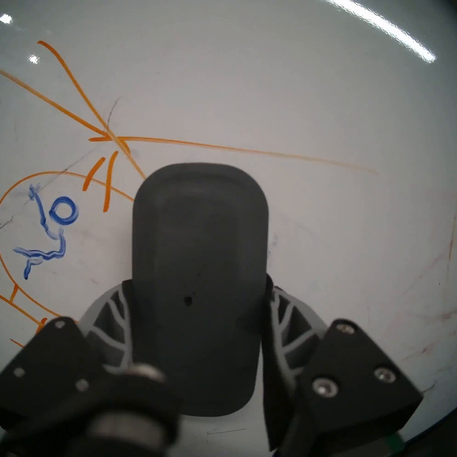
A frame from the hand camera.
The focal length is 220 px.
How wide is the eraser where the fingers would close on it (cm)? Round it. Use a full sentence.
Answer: The eraser has a width of 6 centimetres.
